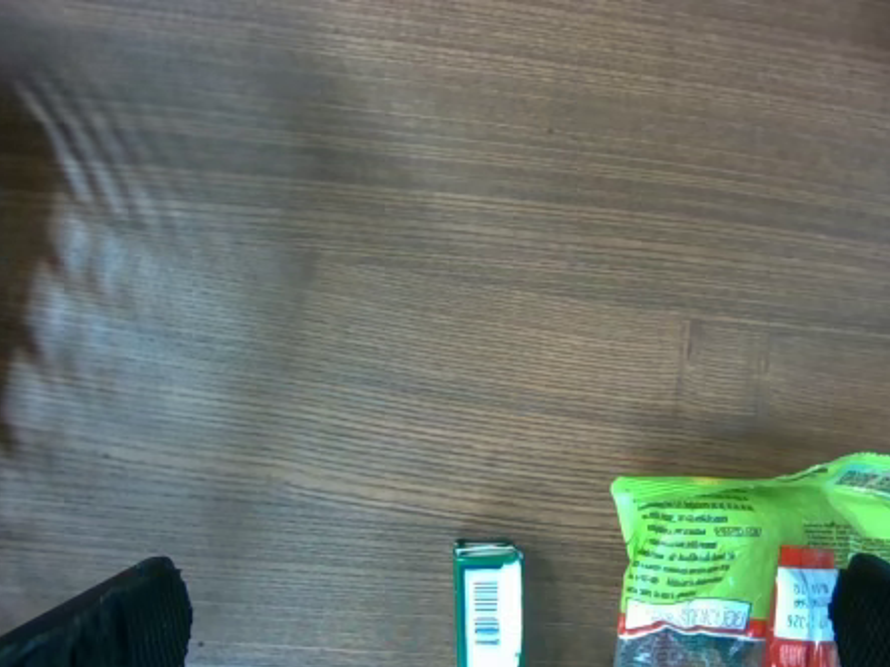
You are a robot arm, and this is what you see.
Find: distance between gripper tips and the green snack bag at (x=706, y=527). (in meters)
0.164 m
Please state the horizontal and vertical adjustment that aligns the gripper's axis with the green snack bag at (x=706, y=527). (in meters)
right: 0.071 m, then down: 0.088 m
